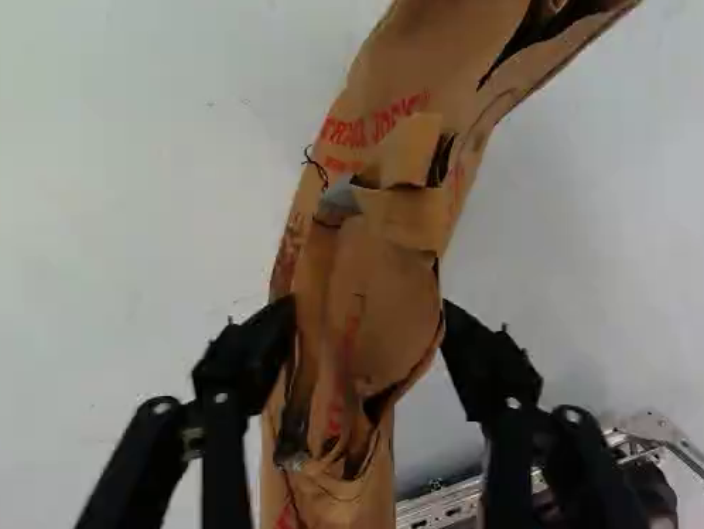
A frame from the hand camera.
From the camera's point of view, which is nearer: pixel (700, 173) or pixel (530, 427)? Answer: Pixel (530, 427).
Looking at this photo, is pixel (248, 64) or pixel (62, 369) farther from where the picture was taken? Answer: Pixel (62, 369).
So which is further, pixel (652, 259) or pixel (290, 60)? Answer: Pixel (652, 259).
